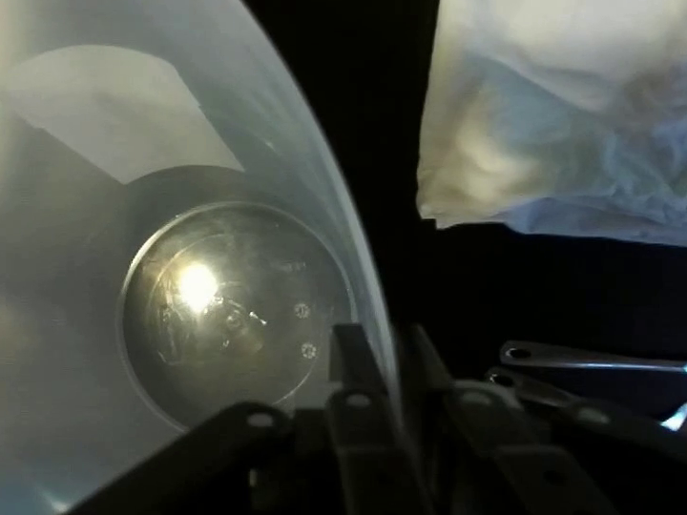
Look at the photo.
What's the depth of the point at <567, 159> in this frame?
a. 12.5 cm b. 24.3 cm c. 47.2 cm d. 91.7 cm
c
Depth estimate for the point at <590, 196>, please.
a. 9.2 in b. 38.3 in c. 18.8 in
c
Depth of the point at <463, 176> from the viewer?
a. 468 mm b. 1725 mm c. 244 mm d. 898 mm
a
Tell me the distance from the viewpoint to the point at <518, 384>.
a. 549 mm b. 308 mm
a
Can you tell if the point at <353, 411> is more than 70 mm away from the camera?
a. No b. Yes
b
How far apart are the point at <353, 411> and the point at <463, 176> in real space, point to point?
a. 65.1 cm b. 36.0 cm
b
